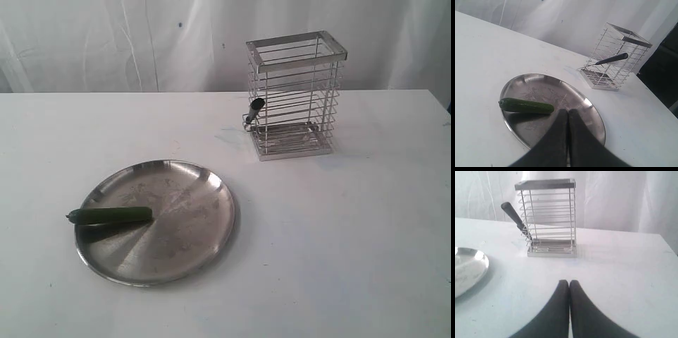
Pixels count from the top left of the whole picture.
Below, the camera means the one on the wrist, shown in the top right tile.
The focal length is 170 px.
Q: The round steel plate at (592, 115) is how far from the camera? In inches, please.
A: 17.4 inches
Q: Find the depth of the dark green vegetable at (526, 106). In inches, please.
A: 13.4 inches
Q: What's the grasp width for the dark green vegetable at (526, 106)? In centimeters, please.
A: 2.5 centimeters
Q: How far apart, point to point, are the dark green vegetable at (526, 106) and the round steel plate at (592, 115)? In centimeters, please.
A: 18.3 centimeters
